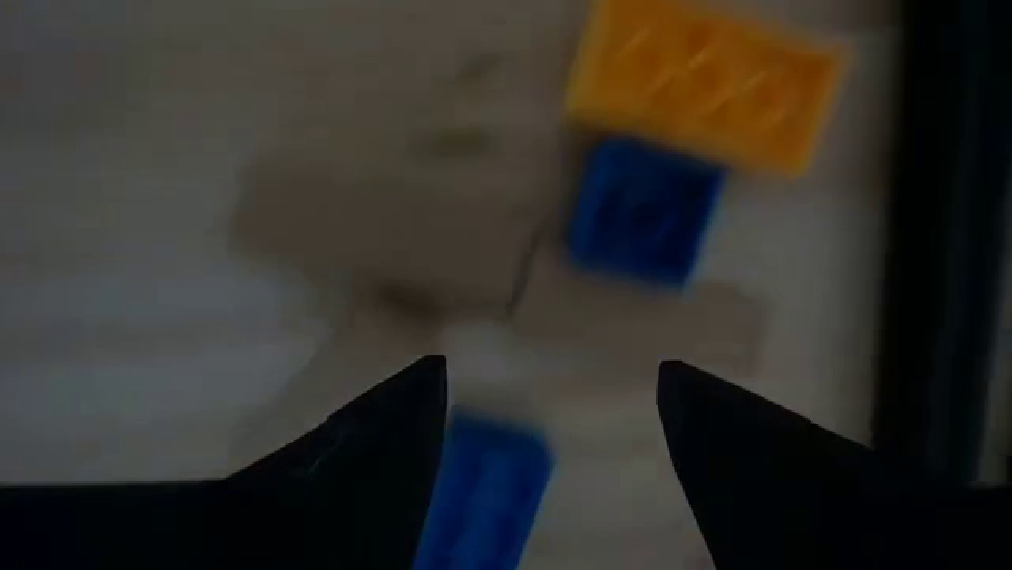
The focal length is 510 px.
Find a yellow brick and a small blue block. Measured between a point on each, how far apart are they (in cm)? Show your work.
Yellow brick: pixel (693, 79), depth ≈ 12.8 cm
Small blue block: pixel (652, 189), depth ≈ 13.4 cm
Difference across the image ≈ 2.8 cm
Depth difference = 13.4 - 12.8 = 0.6 cm
Distance = sqrt(difference across the image^2 + depth difference^2) = sqrt(2.8^2 + 0.6^2) = 2.9 cm
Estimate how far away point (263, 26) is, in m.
0.134
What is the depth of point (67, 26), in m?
0.130
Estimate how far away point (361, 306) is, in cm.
15.3
